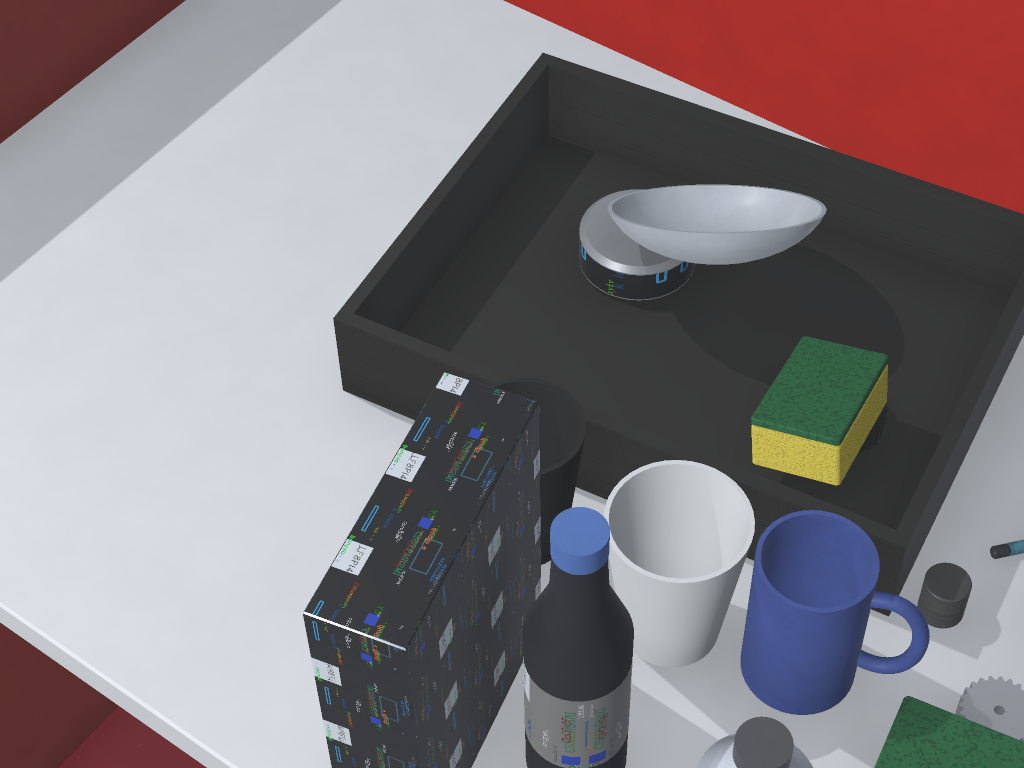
the bowl @ <716, 216> camera depth:
135.3cm
proximity winner the cylinder @ <944, 595> vs the surface at <985, 311>:
The cylinder @ <944, 595>
camera-to-surface at <514, 679> distance:
115.7cm
camera range to the cup @ <680, 542>:
116.6cm
the box @ <433, 587> range from camera:
93.7cm
camera-to-surface at <820, 661> distance:
109.1cm
sensor-to-surface at <690, 567> distance:
117.8cm
the surface at <424, 191> vs the surface at <482, 591> nearer camera:
The surface at <482, 591>
